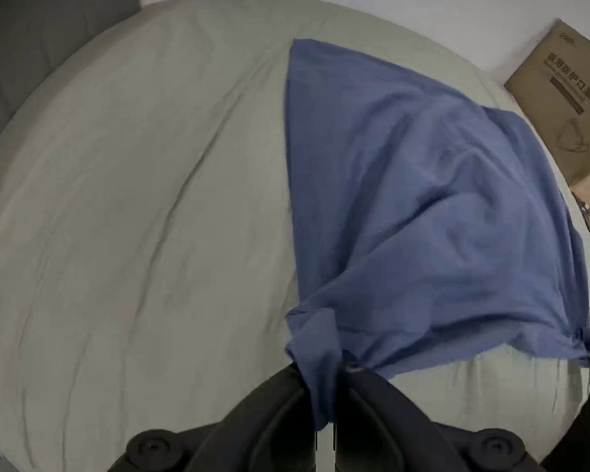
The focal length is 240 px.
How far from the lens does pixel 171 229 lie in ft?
0.503

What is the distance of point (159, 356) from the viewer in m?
0.122

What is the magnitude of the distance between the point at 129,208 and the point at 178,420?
150 millimetres

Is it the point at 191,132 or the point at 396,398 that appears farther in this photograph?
the point at 191,132

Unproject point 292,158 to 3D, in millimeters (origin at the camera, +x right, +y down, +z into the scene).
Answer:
(-3, -66, 195)

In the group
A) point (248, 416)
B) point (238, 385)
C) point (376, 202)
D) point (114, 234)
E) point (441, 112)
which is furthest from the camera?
point (441, 112)

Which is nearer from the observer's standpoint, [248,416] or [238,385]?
[248,416]

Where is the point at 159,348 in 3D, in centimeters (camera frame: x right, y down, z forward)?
(-8.7, 6.7, 12.4)

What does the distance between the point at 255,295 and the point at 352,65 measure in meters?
0.337

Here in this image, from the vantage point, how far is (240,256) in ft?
0.502

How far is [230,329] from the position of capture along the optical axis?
13.4 centimetres

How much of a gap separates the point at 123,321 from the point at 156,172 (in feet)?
0.372

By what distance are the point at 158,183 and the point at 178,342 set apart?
11.7 centimetres

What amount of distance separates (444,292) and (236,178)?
0.195m

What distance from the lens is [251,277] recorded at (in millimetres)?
149

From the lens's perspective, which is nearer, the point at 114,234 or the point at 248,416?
the point at 248,416

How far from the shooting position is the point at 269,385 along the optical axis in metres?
0.078

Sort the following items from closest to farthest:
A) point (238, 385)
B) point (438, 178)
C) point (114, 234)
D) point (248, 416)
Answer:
1. point (248, 416)
2. point (238, 385)
3. point (114, 234)
4. point (438, 178)

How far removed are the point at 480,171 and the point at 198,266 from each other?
321 mm

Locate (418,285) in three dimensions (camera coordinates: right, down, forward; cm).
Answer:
(9.8, 3.9, 16.8)

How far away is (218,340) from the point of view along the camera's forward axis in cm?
13.0

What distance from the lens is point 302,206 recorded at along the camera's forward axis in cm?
17.9

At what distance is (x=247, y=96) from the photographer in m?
0.220
